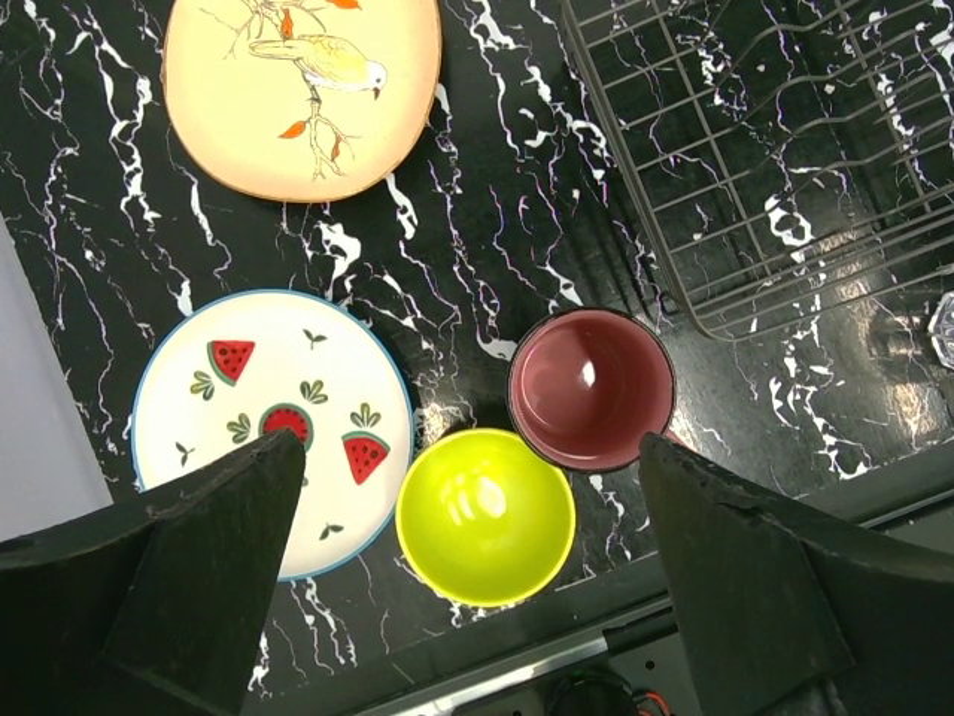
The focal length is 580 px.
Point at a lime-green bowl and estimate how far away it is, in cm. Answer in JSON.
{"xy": [485, 518], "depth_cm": 39.8}
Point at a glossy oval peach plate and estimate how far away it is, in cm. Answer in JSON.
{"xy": [300, 100], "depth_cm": 41.6}
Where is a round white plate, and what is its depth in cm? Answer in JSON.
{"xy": [260, 361], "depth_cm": 42.1}
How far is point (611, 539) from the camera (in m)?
0.413
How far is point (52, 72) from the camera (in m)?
0.438
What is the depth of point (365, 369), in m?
0.413
